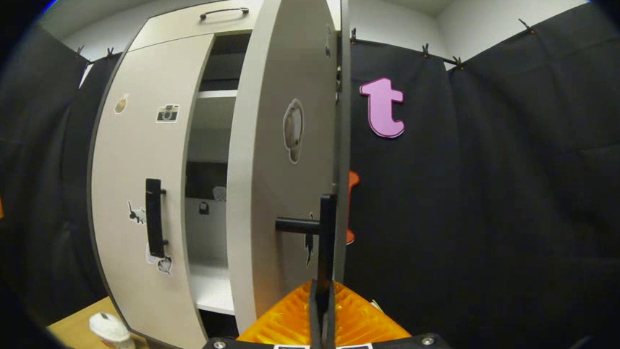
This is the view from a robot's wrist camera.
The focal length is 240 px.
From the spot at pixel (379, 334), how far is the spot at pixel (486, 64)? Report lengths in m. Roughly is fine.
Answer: Approximately 1.10 m.
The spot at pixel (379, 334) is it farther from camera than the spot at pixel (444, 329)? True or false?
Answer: False
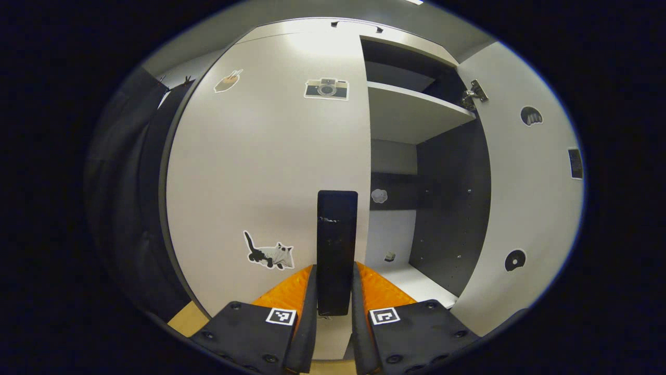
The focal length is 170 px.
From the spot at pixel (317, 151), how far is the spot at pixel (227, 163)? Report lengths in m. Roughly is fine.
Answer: Approximately 0.10 m.
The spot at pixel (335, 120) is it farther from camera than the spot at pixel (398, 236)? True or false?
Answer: False
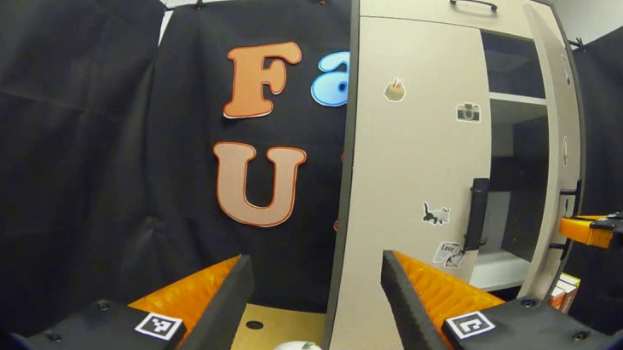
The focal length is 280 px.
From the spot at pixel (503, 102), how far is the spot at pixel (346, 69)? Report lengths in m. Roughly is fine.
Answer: Approximately 0.56 m.
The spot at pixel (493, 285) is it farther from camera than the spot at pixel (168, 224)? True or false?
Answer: False
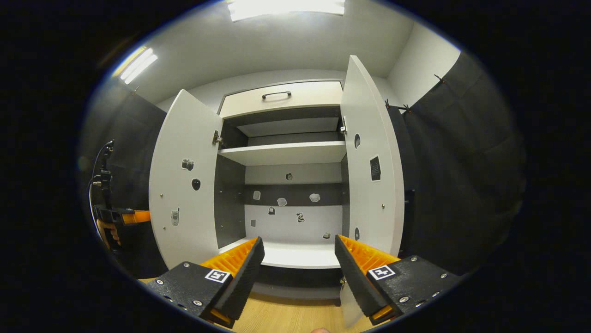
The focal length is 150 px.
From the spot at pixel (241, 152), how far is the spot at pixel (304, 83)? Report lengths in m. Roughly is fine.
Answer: Approximately 0.42 m.
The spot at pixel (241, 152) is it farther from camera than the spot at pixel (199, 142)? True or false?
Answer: True
